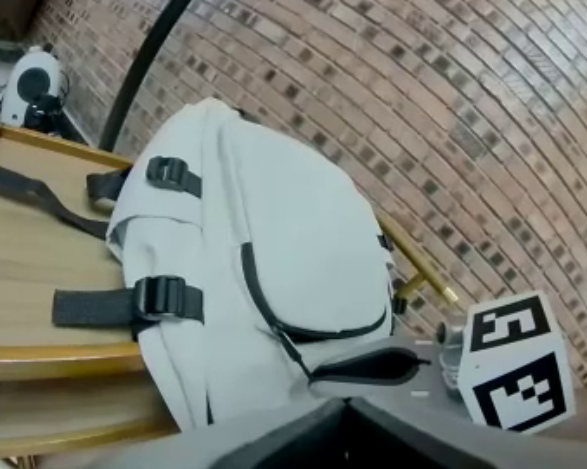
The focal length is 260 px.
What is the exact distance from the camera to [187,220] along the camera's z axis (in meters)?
0.233

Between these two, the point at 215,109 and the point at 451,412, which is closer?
the point at 451,412

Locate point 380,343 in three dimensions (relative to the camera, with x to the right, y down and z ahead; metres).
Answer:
(0.076, 0.098, 0.211)

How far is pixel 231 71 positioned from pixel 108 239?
88.9 centimetres

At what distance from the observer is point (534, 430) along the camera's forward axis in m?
0.086

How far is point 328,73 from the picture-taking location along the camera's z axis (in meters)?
0.775

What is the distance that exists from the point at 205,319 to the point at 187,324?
0.054ft

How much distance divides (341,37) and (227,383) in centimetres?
93.9

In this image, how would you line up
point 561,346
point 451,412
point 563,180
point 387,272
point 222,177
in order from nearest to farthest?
point 561,346
point 451,412
point 222,177
point 387,272
point 563,180

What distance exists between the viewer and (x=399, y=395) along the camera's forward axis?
150 mm

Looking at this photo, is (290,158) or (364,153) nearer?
(290,158)

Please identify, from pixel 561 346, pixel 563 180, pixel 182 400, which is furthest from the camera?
pixel 563 180

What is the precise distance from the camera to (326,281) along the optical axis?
0.950ft

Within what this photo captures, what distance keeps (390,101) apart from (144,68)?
69.4cm

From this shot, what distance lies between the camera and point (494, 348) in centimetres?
11.1

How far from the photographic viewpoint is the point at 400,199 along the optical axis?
77.2 centimetres

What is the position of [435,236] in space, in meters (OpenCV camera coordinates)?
(0.445, -0.005, 0.751)

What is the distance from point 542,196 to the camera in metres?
0.593

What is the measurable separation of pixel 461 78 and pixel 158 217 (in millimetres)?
853

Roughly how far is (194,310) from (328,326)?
135 mm

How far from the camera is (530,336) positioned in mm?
100

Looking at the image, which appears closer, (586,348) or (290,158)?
(290,158)

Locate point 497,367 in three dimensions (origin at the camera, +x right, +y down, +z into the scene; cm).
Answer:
(10.5, 6.8, 9.8)
